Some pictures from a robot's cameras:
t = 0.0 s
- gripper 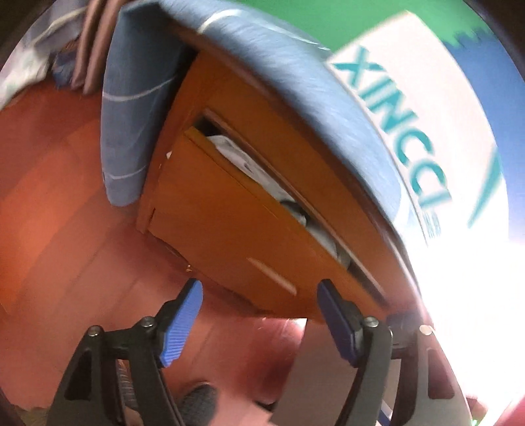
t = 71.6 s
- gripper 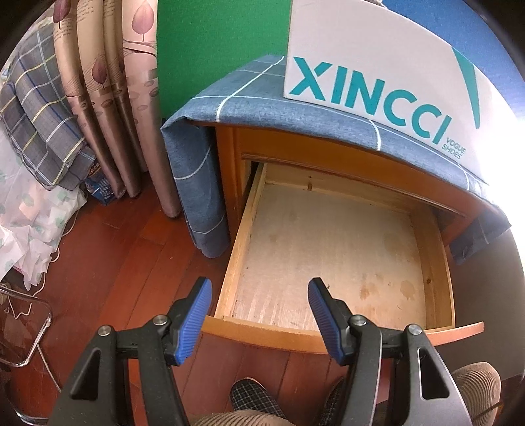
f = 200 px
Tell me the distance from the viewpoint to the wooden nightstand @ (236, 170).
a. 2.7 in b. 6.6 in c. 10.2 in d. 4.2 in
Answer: c.
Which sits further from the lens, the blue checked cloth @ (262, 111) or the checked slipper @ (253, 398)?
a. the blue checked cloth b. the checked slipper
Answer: b.
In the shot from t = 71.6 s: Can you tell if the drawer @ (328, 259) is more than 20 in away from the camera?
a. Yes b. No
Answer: b.
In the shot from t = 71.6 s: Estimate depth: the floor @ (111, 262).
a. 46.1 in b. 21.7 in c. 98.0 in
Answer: b.
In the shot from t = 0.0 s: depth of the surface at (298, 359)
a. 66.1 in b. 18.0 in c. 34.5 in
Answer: b.
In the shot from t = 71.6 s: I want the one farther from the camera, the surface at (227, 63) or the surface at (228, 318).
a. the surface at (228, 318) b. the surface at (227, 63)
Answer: b.
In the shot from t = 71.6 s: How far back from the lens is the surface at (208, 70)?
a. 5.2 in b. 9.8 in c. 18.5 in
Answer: c.
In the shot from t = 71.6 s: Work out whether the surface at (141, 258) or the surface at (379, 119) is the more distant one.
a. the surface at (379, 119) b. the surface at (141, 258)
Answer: b.
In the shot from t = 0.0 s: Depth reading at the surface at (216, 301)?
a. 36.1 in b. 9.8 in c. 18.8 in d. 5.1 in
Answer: c.
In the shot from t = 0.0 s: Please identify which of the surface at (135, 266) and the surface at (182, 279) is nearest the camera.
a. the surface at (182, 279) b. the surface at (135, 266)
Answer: b.
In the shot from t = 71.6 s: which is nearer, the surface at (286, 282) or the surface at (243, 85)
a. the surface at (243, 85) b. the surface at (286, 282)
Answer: a.
